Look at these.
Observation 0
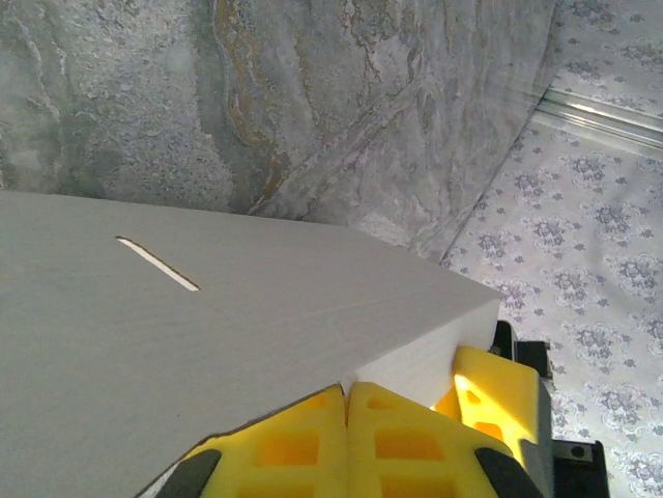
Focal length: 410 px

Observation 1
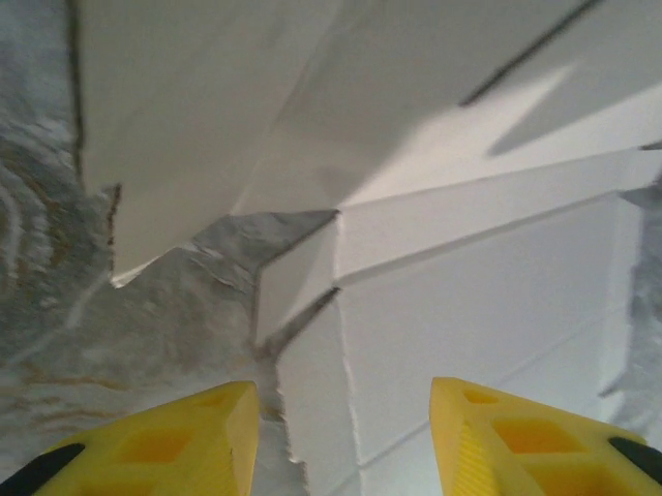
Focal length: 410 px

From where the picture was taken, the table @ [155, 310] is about 9.6cm away.
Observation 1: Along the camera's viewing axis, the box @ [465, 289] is 16.3cm out.
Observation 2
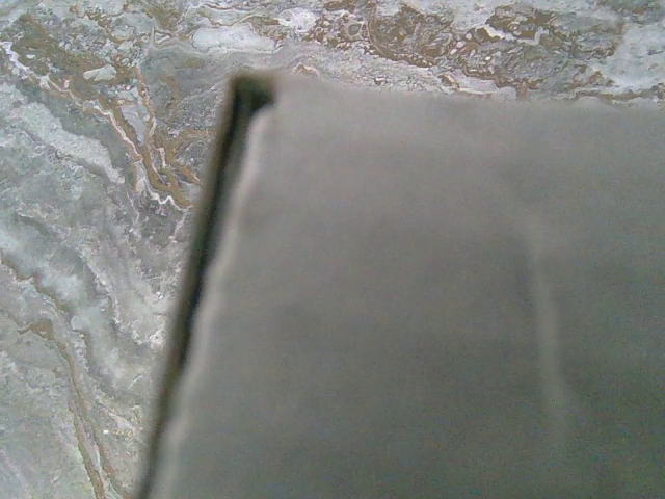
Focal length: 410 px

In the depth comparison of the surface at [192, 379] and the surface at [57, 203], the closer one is the surface at [192, 379].
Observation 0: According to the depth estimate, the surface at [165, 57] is 17.3cm from the camera.
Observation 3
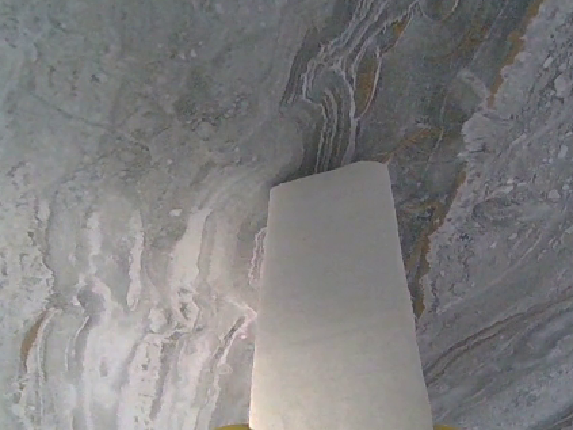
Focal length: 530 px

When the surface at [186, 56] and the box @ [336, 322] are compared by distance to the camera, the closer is the box @ [336, 322].
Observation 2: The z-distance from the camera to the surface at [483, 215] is 15.4cm.
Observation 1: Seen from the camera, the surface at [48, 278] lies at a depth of 8.3cm.
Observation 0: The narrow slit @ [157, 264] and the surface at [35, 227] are 3.9cm apart.
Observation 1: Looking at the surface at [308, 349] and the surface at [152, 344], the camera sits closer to the surface at [152, 344].
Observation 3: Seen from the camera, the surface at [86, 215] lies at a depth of 13.4cm.
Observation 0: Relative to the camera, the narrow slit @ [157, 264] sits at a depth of 12.3cm.
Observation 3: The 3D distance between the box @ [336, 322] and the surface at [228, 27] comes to 6.5cm.
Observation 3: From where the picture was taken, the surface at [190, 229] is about 14.3cm away.
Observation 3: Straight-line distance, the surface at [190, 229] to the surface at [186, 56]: 4.6cm.
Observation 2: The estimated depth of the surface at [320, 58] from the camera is 17.1cm.
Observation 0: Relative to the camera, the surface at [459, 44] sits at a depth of 34.6cm.
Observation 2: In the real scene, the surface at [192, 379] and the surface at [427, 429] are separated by 10.3cm, point to point.
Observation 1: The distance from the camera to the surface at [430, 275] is 14.9cm.
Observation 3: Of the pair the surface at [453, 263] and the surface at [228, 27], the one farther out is the surface at [453, 263].
